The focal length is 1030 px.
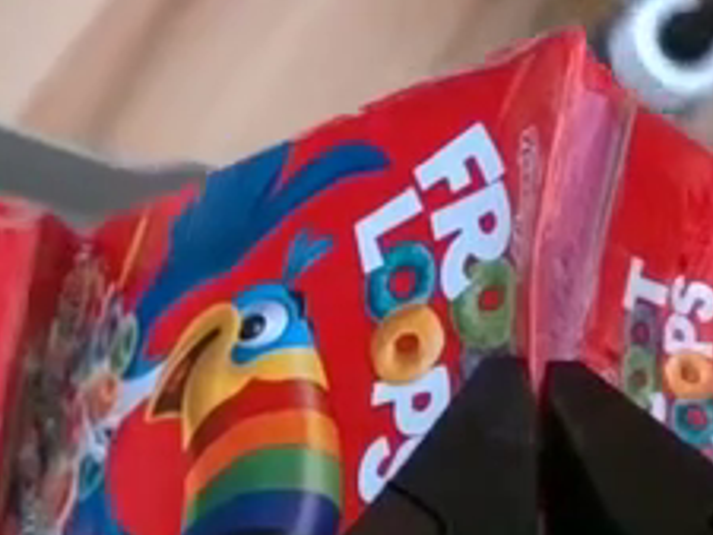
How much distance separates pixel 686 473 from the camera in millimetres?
76

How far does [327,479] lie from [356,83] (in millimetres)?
221

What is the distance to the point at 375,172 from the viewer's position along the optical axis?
0.456 ft

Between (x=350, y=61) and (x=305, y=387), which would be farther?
(x=350, y=61)

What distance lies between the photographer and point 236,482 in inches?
5.13

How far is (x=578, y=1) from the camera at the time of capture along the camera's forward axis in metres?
0.334

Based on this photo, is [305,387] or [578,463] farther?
[305,387]

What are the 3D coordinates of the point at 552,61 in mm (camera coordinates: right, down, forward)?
(24, -25, 124)

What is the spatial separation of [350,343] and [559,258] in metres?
0.029

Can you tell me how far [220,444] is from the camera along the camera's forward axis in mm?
136

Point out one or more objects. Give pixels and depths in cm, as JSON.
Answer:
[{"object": "red cereal box", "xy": [435, 343], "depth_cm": 11.8}]

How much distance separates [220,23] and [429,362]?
226 mm

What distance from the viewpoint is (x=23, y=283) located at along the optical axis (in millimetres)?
190

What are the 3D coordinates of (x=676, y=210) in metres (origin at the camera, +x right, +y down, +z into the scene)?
(0.042, -0.007, 0.131)

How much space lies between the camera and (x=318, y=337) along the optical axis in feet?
0.436

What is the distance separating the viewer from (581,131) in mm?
121

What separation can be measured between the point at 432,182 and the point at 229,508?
48 millimetres

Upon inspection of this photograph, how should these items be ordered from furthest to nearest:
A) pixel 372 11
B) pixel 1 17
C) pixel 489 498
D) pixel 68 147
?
pixel 372 11
pixel 1 17
pixel 68 147
pixel 489 498
